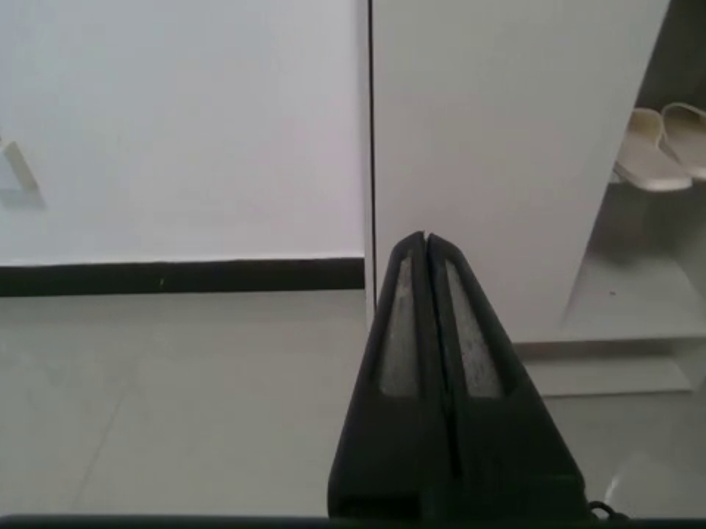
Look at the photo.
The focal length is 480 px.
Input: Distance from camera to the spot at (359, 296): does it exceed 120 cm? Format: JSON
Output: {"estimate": false}
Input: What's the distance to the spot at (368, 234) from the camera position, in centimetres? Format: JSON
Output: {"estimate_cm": 50}
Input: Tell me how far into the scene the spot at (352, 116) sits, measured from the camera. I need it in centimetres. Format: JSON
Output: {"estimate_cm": 70}
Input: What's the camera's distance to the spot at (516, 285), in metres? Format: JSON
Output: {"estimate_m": 0.56}
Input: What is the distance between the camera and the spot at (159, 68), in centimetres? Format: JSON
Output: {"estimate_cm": 67}
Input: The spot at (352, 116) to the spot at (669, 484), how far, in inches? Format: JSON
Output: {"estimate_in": 26}
